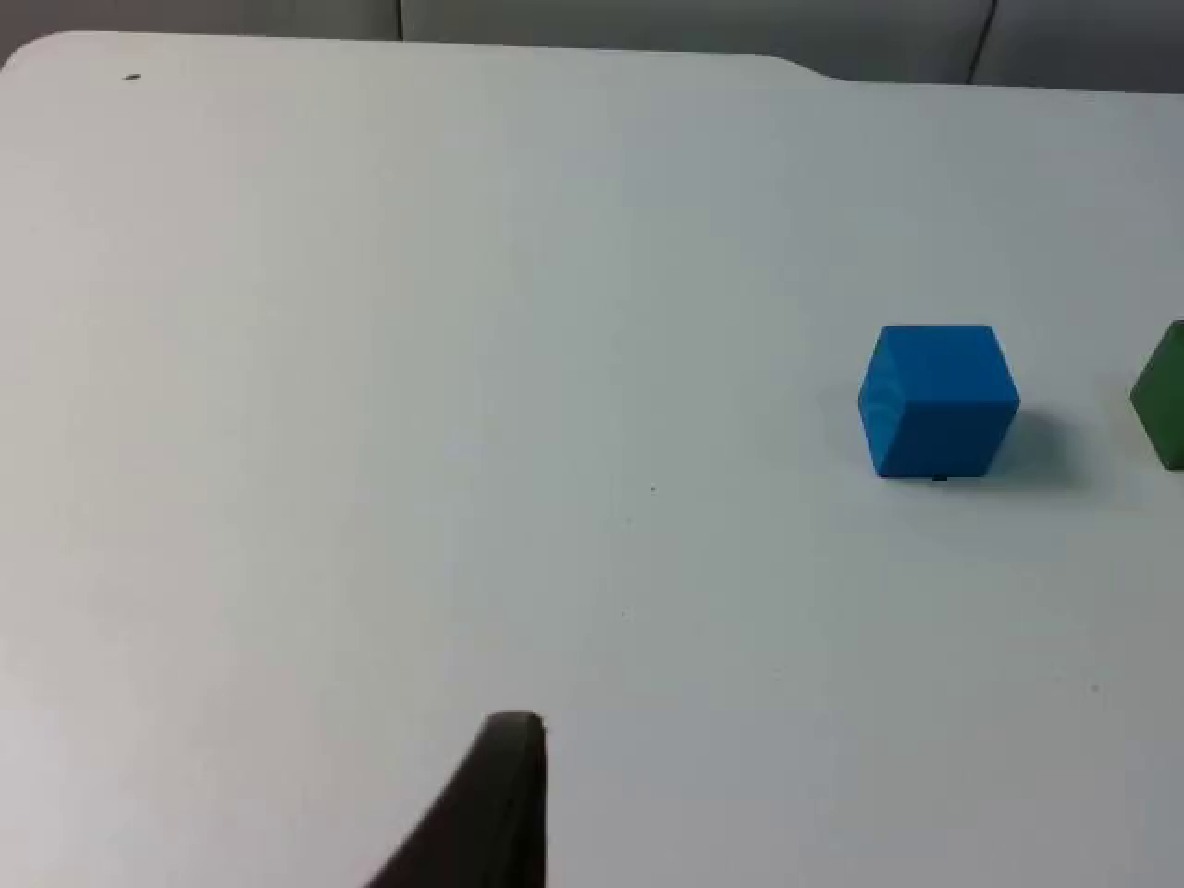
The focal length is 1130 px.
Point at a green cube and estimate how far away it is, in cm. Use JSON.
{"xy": [1157, 396], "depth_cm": 54.1}
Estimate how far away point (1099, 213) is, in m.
0.67
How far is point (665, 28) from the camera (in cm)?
80.0
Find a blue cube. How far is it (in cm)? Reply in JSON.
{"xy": [938, 398], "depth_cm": 48.5}
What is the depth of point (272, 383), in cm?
54.3
